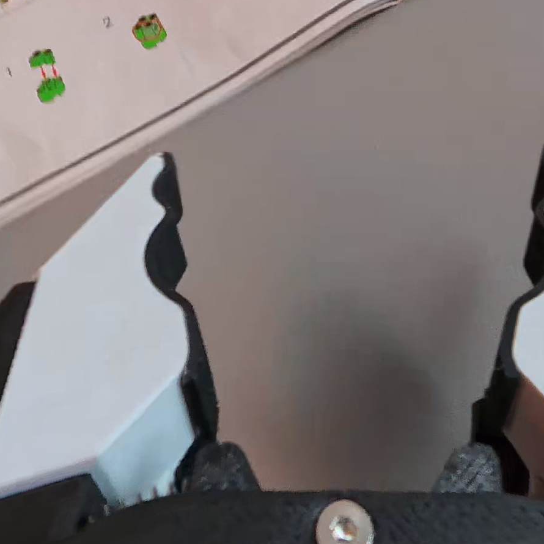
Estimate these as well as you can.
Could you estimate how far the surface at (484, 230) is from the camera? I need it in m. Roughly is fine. The distance from the camera to the surface at (484, 230) is 0.16 m.
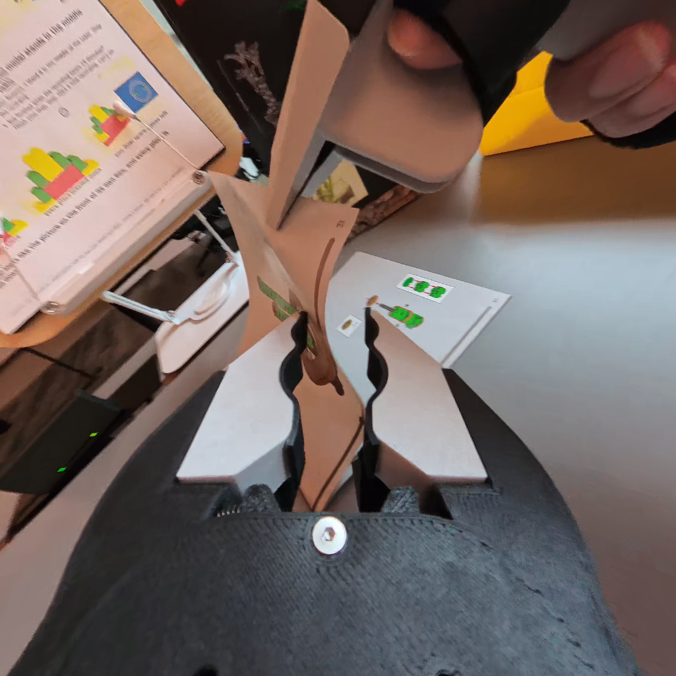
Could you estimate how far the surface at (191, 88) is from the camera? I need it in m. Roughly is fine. The distance from the camera to the surface at (191, 88) is 0.29 m.
